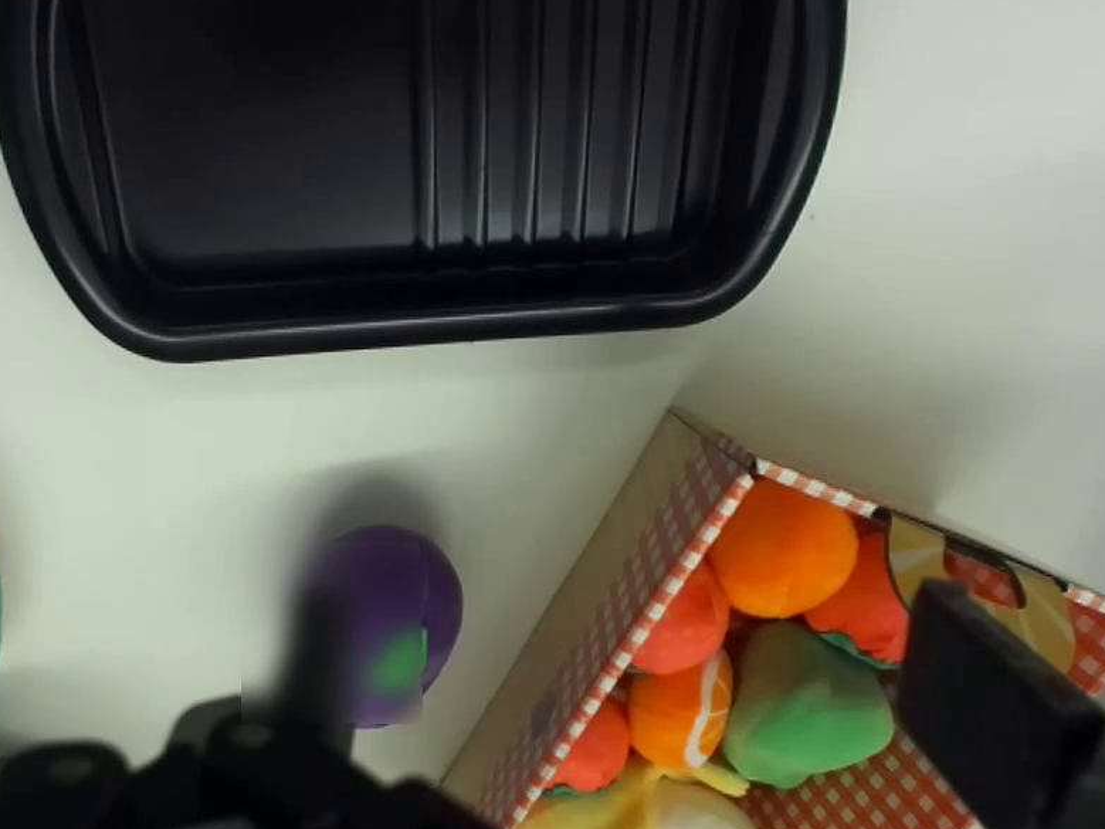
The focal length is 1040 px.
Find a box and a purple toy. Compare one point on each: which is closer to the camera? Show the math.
Box: at (875, 811), depth ≈ 44.4 cm
Purple toy: at (383, 569), depth ≈ 36.5 cm
Depths: 36.5 < 44.4
Closer: purple toy
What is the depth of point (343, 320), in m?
0.361
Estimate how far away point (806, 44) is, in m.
0.331
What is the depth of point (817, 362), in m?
0.412
